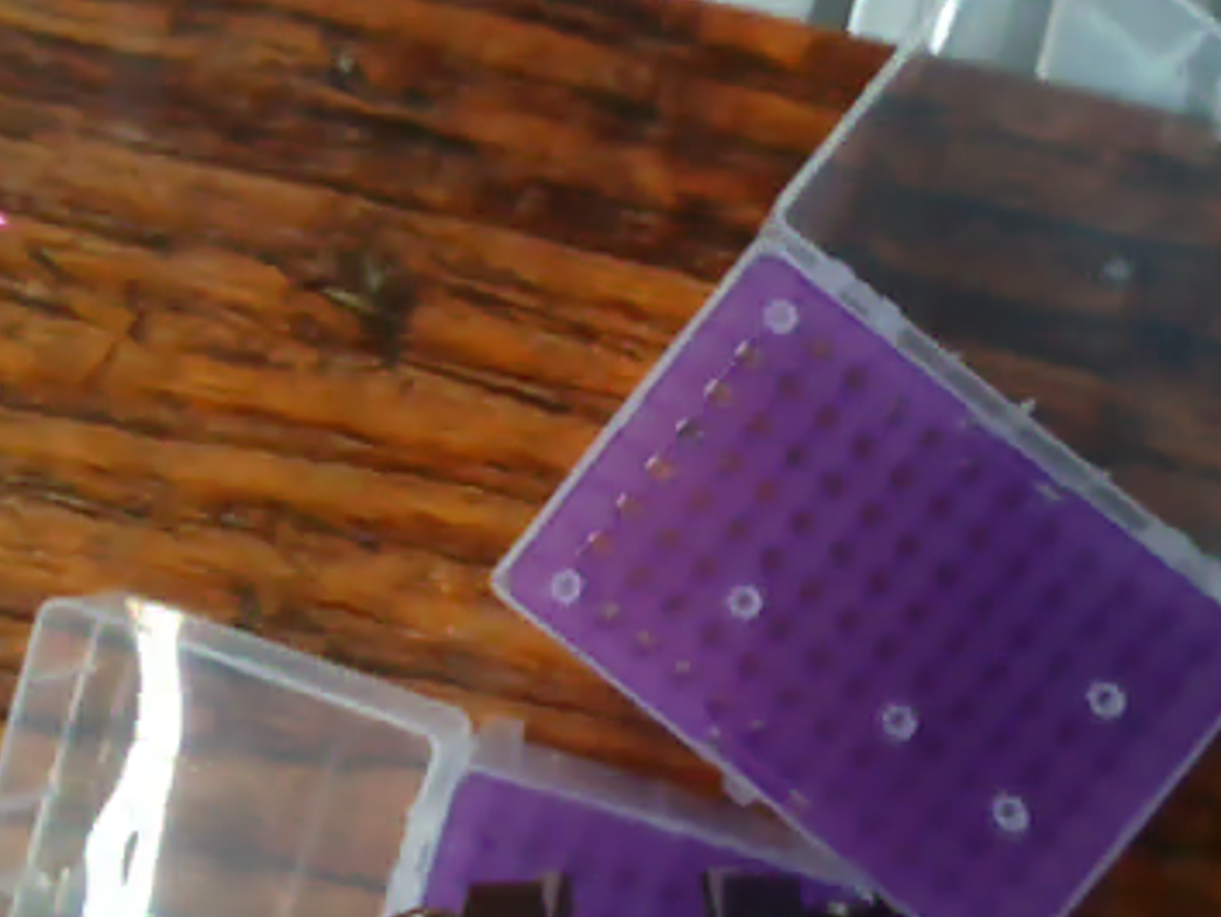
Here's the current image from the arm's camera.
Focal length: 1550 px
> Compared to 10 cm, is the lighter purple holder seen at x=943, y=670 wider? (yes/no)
No.
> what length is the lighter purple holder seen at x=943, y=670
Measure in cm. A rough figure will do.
Maybe 12 cm.
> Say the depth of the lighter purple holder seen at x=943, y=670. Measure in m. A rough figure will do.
About 0.29 m from the camera.
